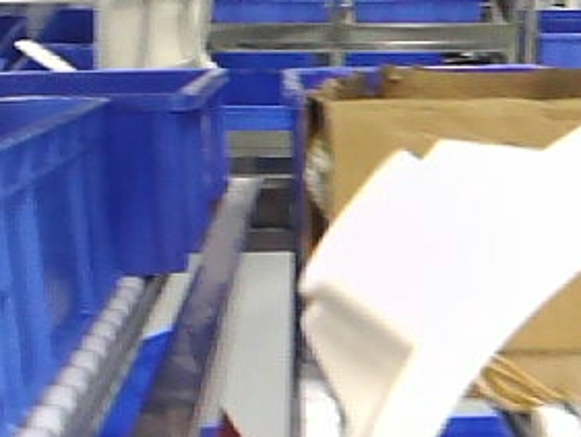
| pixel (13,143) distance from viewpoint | 0.60 m. |
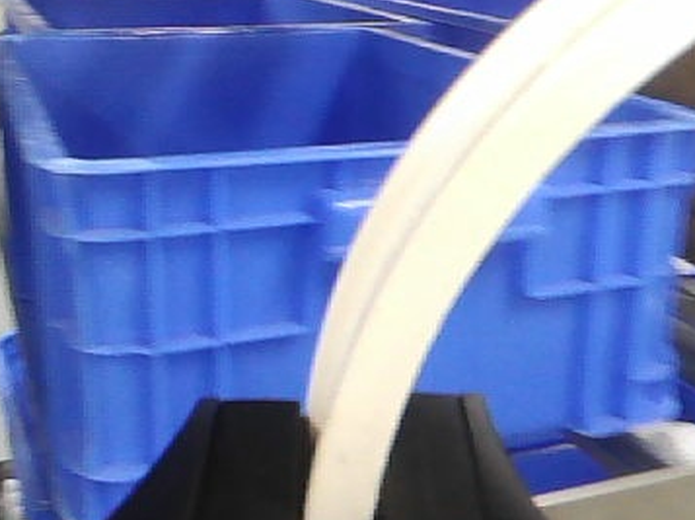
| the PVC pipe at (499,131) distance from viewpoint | 0.10 m. |
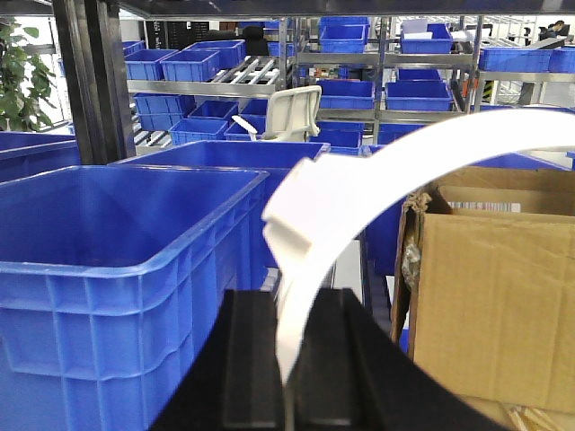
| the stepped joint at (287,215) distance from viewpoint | 0.11 m. |
